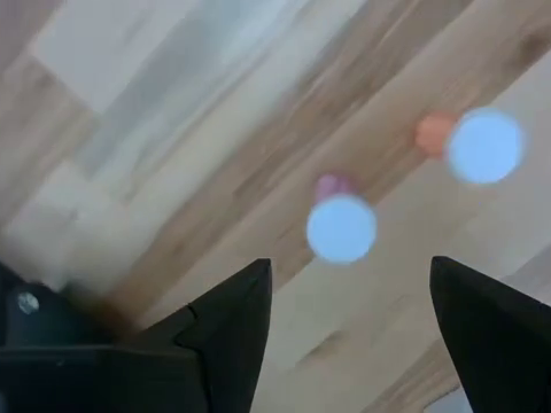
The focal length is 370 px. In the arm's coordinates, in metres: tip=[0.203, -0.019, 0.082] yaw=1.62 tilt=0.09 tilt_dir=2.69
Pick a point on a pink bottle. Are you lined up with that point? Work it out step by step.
Pink bottle: pixel (341, 227)
Spot straight below the gripper: (340, 236)
Offset right in the picture ≈ 0.000 m
Offset up in the picture ≈ 0.004 m
Picture right, in the arm's axes = (cos(yaw), sin(yaw)) = (cos(1.62), sin(1.62)) = (-0.049, 0.999)
Picture up, in the arm's axes = (-sin(yaw), cos(yaw)) = (-0.999, -0.049)
Move = offset right × picture right + offset up × picture up = 0.000 × (-0.049, 0.999) + 0.004 × (-0.999, -0.049) = (-0.004, 0.000) m
Target = tip + move = (0.203, -0.019) + (-0.004, 0.000) = (0.199, -0.019) m
Distance to move = √((-0.004)² + 0.000²) = 0.004 m
Lined up (within 0.02 m)? 0.004 < 0.02, so yes
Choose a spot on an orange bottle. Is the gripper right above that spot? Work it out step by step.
Orange bottle: pixel (482, 146)
Spot straight below the gripper: (340, 236)
Offset right in the picture ≈ 0.051 m
Offset up in the picture ≈ 0.035 m
Picture right, in the arm's axes = (cos(yaw), sin(yaw)) = (cos(1.62), sin(1.62)) = (-0.049, 0.999)
Picture up, in the arm's axes = (-sin(yaw), cos(yaw)) = (-0.999, -0.049)
Move = offset right × picture right + offset up × picture up = 0.051 × (-0.049, 0.999) + 0.035 × (-0.999, -0.049) = (-0.037, 0.049) m
Target = tip + move = (0.203, -0.019) + (-0.037, 0.049) = (0.166, 0.030) m
Distance to move = √((-0.037)² + 0.049²) = 0.061 m
Lined up (within 0.02 m)? 0.061 ≥ 0.02, so no
